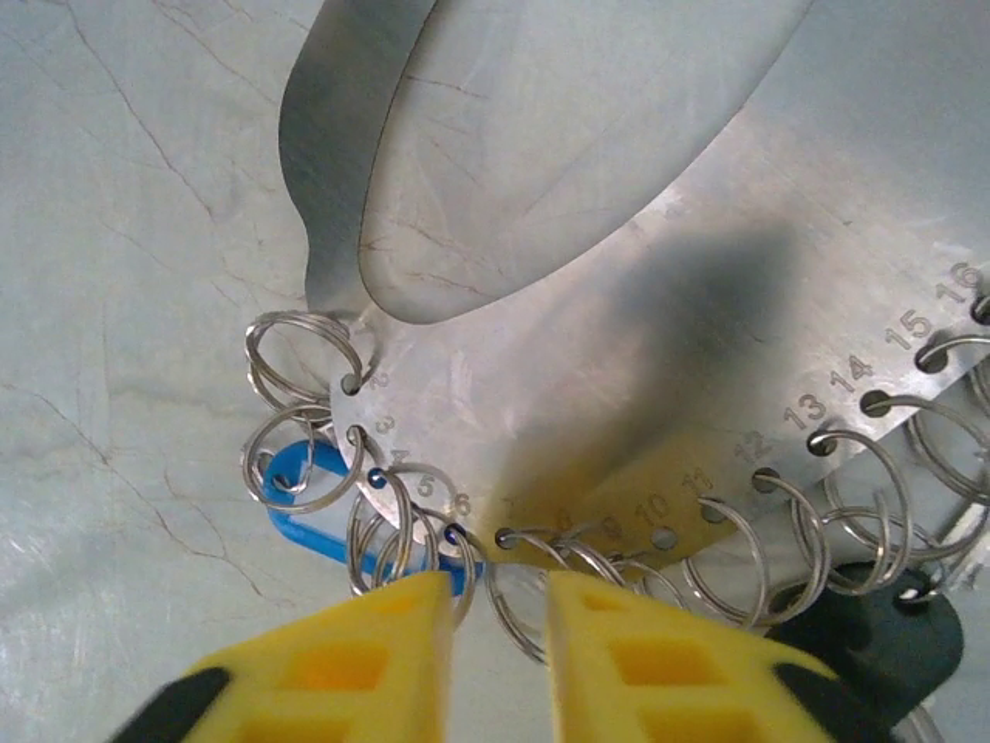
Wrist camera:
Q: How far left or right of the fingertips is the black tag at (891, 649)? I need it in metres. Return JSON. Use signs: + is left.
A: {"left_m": -0.059}
